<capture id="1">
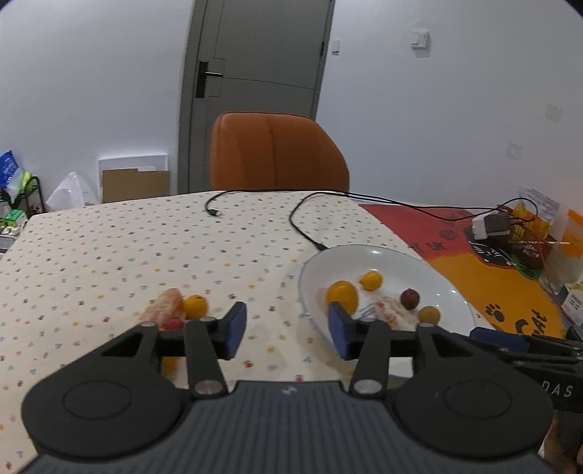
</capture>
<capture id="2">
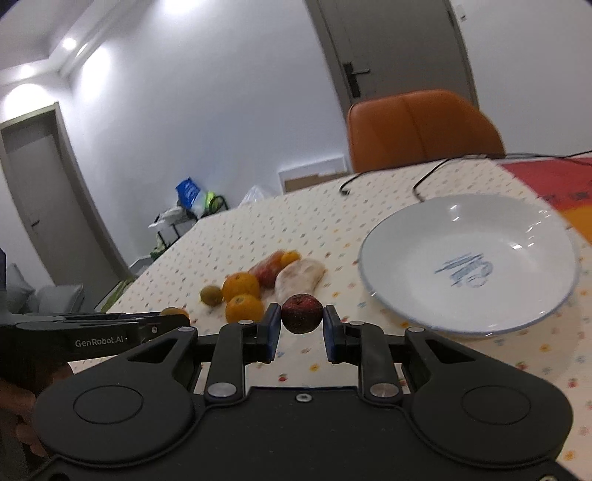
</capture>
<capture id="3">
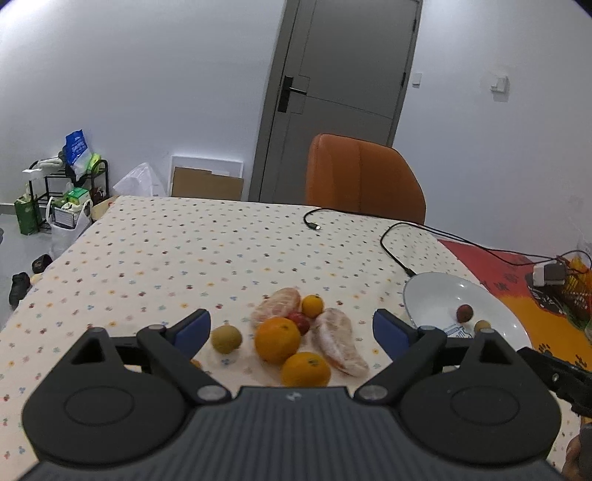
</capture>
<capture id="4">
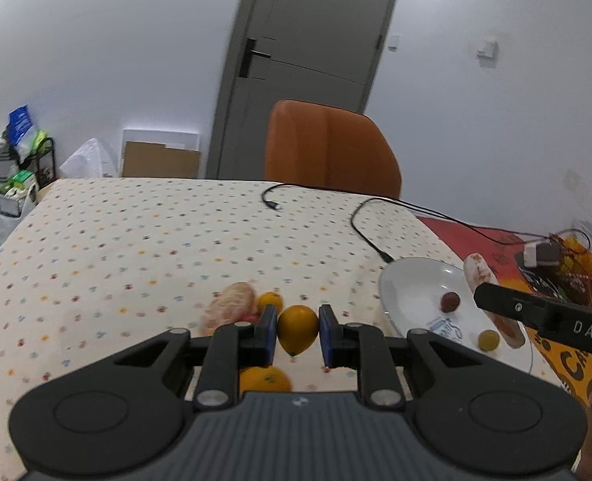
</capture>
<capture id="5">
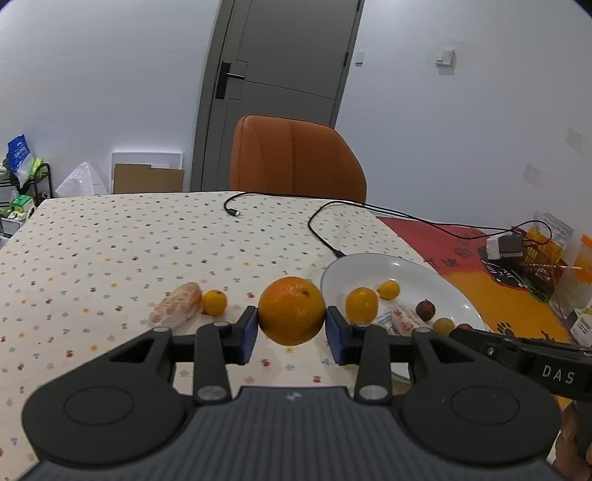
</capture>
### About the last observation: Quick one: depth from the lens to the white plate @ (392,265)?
349 mm

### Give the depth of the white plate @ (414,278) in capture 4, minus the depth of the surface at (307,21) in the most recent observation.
-933 mm

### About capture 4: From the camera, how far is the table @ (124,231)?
319 mm

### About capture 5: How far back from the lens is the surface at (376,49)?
1236 mm

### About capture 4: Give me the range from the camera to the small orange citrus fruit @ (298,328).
134 mm

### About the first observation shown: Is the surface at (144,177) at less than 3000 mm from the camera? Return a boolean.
true

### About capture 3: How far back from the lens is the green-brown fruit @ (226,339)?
221 mm

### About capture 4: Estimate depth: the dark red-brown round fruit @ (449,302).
313 mm

